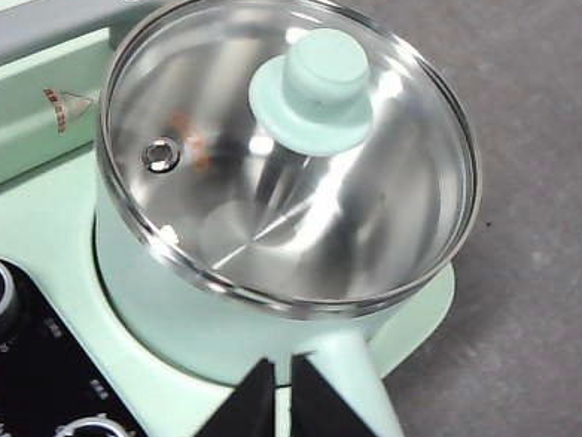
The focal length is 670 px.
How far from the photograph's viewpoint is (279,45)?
318mm

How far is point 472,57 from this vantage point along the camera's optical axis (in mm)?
557

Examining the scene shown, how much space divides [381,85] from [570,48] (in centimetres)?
36.6

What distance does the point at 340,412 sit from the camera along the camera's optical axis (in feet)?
0.32

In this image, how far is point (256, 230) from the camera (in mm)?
345

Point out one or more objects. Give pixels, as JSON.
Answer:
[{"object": "round clear glass lid", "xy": [289, 155]}]

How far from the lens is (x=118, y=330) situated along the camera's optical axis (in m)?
0.30

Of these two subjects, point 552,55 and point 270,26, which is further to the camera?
point 552,55

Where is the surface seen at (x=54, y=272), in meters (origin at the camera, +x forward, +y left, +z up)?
(0.306, 0.108, -0.025)

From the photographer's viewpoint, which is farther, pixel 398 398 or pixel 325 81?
pixel 398 398

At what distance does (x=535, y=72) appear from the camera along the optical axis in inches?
22.31

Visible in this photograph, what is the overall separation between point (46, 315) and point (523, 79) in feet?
1.41

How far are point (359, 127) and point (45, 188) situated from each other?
16.4cm

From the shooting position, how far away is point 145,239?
0.23 meters

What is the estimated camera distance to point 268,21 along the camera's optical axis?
12.32 inches

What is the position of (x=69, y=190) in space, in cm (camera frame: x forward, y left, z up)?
(33.0, 10.9, 1.4)

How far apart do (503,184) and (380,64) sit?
0.22 metres

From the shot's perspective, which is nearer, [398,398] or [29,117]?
[29,117]
